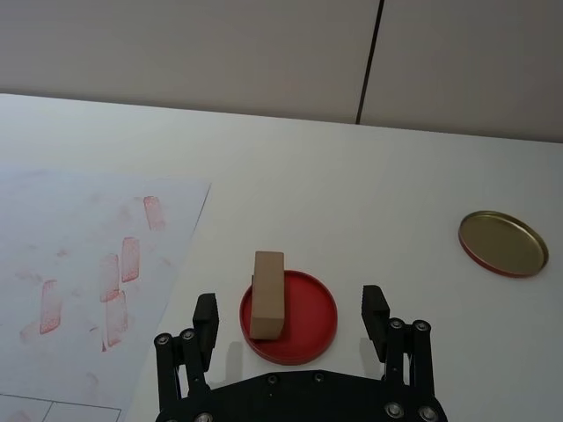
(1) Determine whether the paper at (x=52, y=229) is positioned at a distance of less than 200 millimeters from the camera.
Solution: no
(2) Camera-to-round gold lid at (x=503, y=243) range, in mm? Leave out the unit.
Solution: 286
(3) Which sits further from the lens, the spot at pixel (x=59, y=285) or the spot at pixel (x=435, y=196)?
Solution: spot at pixel (x=435, y=196)
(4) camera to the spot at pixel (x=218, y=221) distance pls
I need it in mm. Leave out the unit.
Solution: 302
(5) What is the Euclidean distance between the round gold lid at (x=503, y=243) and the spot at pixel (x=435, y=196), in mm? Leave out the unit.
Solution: 70
